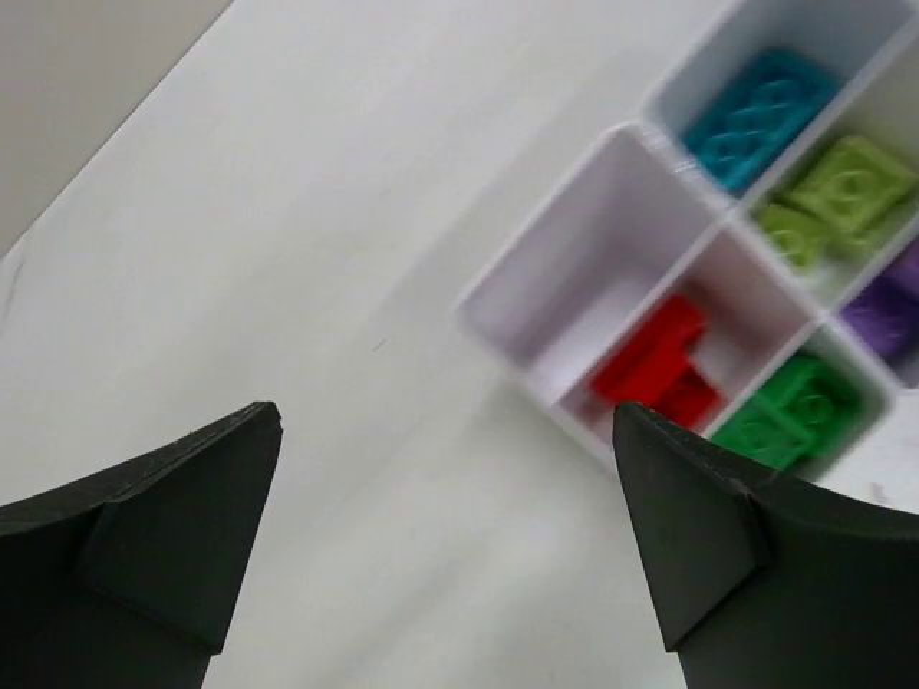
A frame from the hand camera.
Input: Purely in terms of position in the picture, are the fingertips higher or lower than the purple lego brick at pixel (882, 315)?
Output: Lower
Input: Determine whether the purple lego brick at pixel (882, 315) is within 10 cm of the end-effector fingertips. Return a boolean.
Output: False
